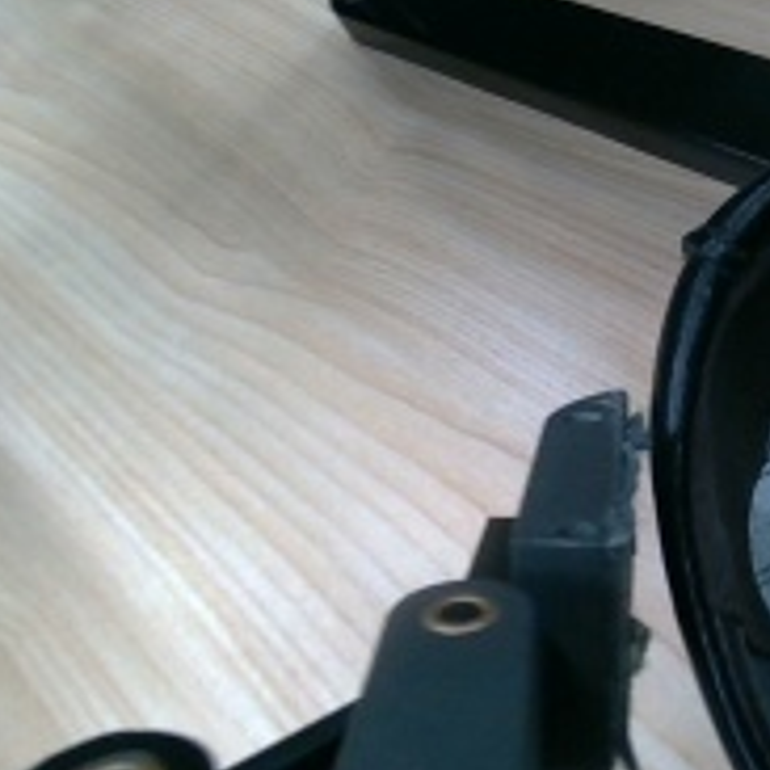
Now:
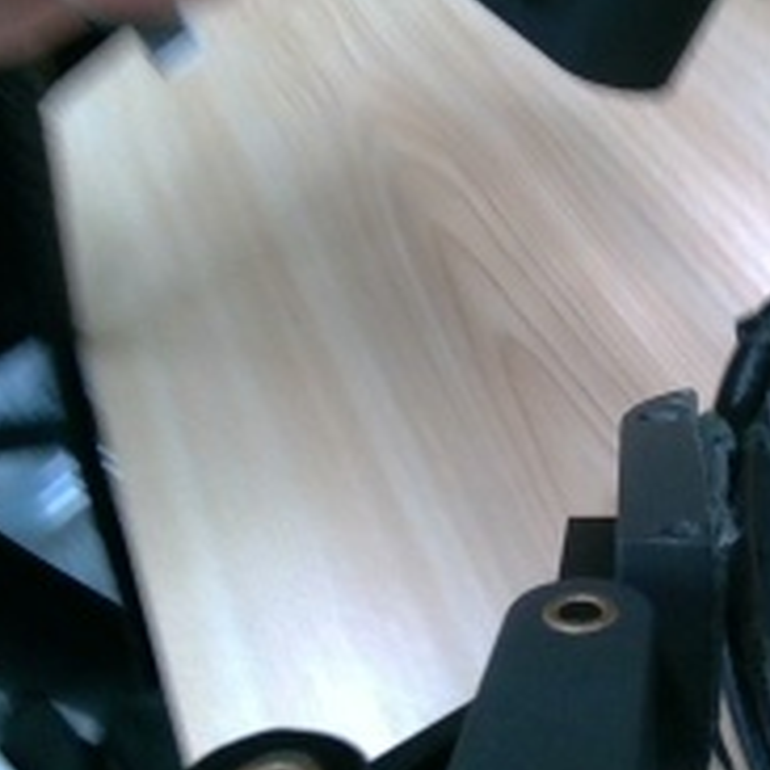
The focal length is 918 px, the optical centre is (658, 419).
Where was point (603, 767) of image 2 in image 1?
on the gripper
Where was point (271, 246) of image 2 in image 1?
out of view
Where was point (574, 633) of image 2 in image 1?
on the gripper
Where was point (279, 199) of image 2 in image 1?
out of view
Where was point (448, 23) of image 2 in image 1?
out of view
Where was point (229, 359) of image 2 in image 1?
out of view
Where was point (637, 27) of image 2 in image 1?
moved
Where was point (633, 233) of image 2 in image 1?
out of view
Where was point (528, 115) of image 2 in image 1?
out of view
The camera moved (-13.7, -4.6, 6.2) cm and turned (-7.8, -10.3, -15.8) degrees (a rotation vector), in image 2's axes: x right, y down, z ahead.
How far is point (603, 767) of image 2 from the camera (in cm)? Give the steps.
Same point in image 1: it moves with the camera, so can't triangulate
Depth by eye ~ 5.5 cm
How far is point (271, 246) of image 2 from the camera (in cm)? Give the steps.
Same point in image 1: out of view, so can't triangulate
Depth by eye ~ 29.7 cm
